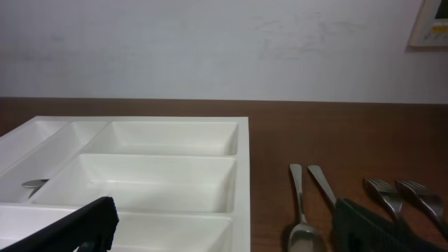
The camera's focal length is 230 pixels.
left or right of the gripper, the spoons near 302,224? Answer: Right
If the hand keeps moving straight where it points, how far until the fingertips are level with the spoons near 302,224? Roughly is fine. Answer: 12 cm
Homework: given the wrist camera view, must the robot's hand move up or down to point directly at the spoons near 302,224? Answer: Down
